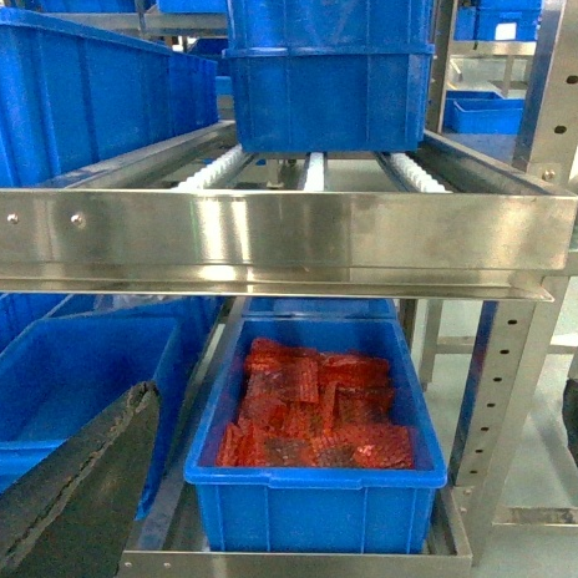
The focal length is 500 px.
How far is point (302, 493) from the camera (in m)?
0.683
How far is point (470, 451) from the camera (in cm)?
79.6
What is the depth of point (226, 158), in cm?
81.5
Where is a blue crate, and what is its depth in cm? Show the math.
Position in the image: (325, 510)
Endpoints: (197, 434), (435, 437)
Apparent size = sqrt((435 - 197)^2 + (437 - 434)^2) = 238 px
True size: about 35.4 cm
Distance from the camera = focal length * true size / apparent size = 500 * 35.4 / 238 = 74.4 cm
